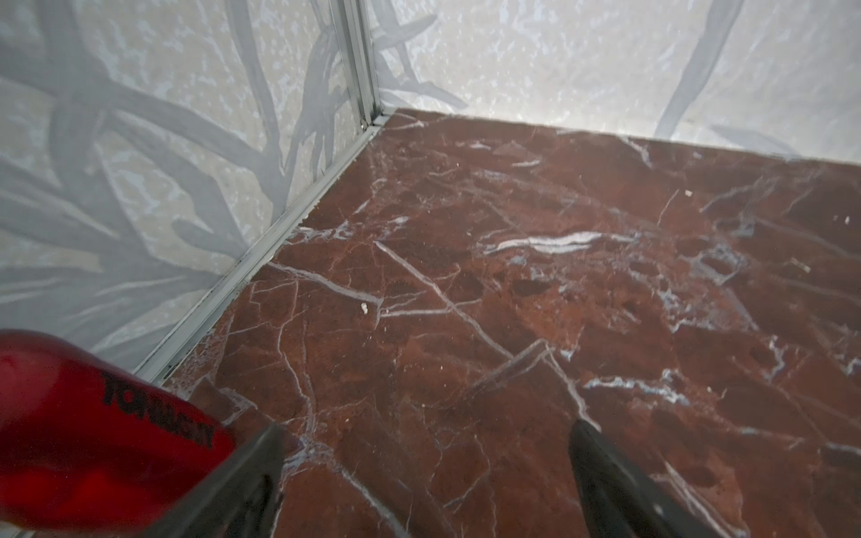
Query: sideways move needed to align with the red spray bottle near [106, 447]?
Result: left by 111 millimeters
